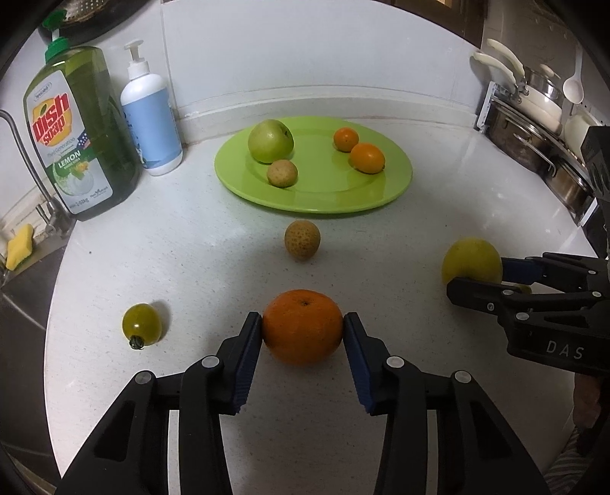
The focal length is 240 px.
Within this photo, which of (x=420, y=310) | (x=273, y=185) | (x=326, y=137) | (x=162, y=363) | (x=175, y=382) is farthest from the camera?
(x=326, y=137)

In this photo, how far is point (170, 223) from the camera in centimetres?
19.8

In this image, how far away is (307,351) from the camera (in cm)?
10.0

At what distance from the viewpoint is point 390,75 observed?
0.321 metres

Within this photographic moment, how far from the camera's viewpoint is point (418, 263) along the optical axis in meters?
0.172

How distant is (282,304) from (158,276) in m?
0.117

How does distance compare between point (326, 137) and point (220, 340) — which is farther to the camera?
point (326, 137)

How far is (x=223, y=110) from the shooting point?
28.6 cm

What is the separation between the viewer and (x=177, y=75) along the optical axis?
220 mm

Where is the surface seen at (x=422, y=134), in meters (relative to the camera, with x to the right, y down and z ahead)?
(0.224, -0.232, 0.351)

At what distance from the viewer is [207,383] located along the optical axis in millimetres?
64

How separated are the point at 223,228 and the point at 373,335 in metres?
0.146

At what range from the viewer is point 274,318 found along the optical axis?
0.107 meters

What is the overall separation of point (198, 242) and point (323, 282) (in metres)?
0.109

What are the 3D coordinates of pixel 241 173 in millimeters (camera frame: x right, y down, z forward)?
(-61, -85, 217)

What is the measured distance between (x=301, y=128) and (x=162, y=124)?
0.615ft

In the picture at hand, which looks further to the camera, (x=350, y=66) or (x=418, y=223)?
(x=350, y=66)
